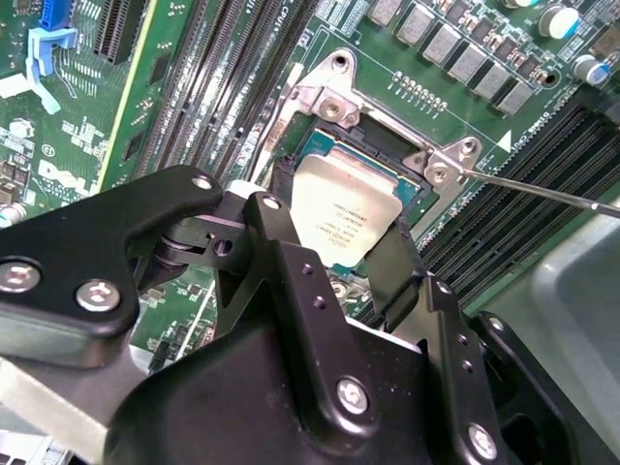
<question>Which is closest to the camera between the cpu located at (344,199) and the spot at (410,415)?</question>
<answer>In this photo, of the cpu located at (344,199) and the spot at (410,415), the one closer to the camera is the spot at (410,415).</answer>
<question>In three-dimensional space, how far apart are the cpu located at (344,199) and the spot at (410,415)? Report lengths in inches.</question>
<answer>Straight-line distance, the cpu located at (344,199) to the spot at (410,415): 3.3 in.</answer>
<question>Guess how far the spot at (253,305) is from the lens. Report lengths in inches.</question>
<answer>The image puts the spot at (253,305) at a depth of 3.6 in.</answer>
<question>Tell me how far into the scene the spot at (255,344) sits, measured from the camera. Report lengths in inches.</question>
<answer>Looking through the camera, the spot at (255,344) is about 2.8 in away.</answer>
